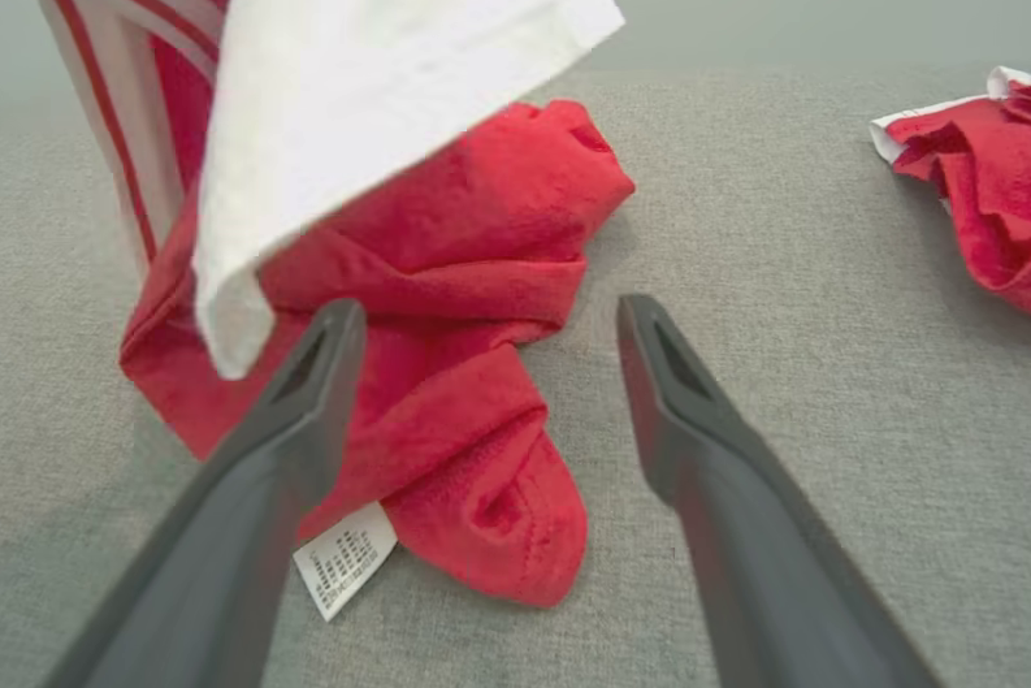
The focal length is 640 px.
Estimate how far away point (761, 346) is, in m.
0.23
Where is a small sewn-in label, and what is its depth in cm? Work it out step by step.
Location: (337, 561)
Edges: (307, 588), (394, 531)
Apparent size = √((394 - 307)² + (588 - 531)²) = 104 px
Actual size ≈ 3.0 cm
Depth = focal length × actual size / apparent size = 640 × 3.0 / 104 = 18.5 cm
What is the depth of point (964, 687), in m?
0.15
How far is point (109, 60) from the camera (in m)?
0.16
